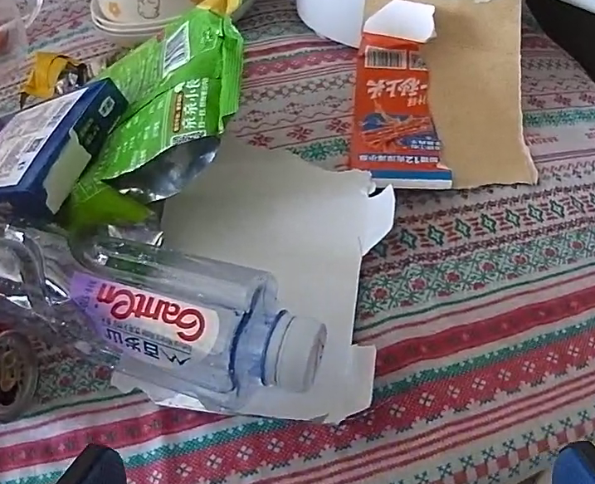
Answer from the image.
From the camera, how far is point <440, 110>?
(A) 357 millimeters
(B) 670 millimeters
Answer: A
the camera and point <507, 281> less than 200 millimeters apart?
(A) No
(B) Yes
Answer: A
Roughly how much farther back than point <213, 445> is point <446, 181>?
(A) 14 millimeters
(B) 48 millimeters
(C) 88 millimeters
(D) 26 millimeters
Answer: C
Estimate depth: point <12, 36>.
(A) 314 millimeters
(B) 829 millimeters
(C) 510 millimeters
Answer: C
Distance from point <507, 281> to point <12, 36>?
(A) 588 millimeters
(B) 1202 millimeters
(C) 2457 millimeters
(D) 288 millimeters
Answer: A
